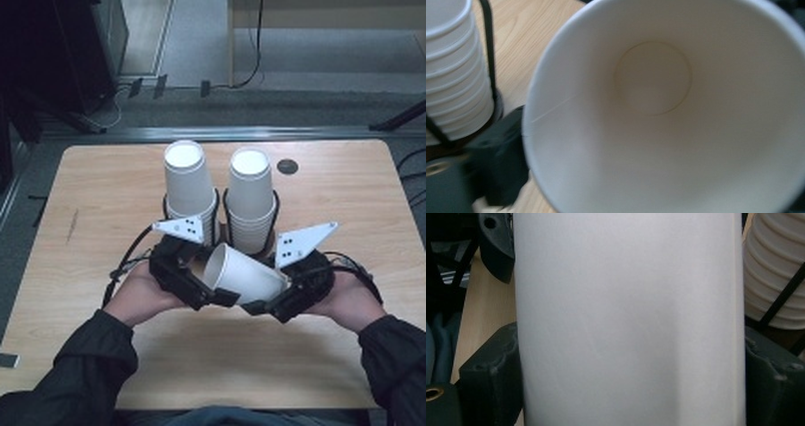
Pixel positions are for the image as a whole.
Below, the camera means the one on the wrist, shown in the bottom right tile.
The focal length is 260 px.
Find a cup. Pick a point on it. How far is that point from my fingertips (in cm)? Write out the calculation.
Where the fingertips would meet: pixel (621, 337), depth: about 11.2 cm
Cup: pixel (629, 327), depth: about 6.0 cm
Ahead = object depth - fingertip depth = 6.0 - 11.2 = -5.2 cm
Right of the fingertips: about -0.2 cm
Down from the fingertips: about -0.5 cm
Total distance = sqrt(ahead^2 + right^2 + down^2) = sqrt((-5.2)^2 + (-0.2)^2 + (-0.5)^2) = 5.2 cm
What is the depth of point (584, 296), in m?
0.061
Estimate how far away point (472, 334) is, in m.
0.269
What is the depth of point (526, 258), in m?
0.068
